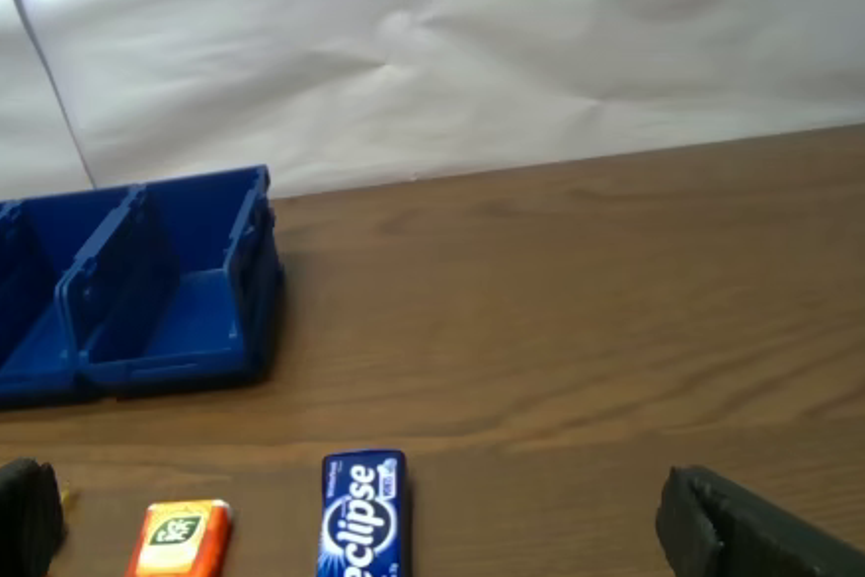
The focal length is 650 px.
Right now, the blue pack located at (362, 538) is 0.17 m from the gripper tips.
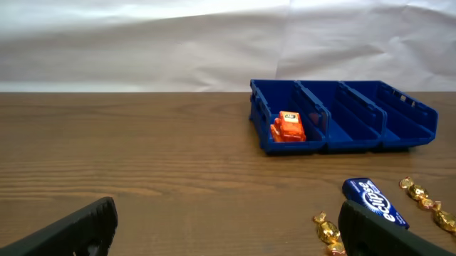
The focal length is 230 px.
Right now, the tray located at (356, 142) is 0.37 m from the gripper tips.
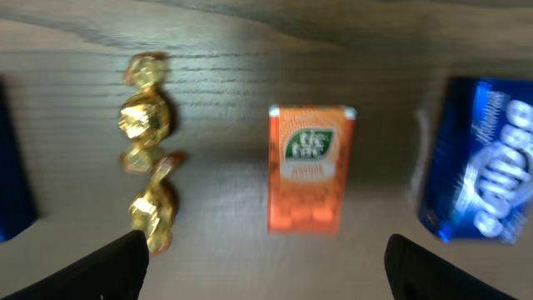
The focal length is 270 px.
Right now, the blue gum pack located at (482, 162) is 0.10 m from the gripper tips.
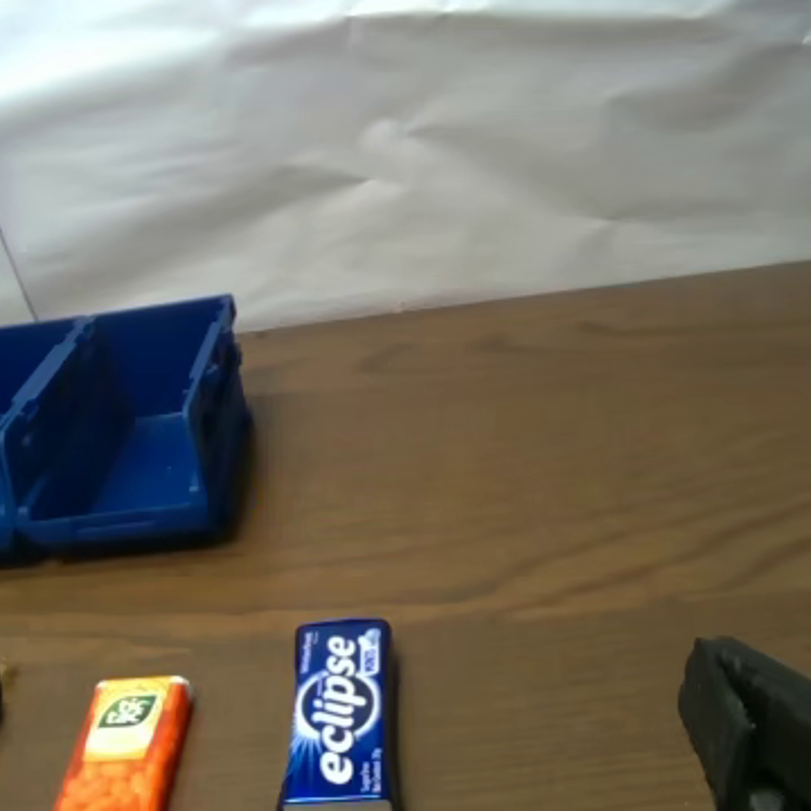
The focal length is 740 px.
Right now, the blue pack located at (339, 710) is 0.17 m from the gripper tips.
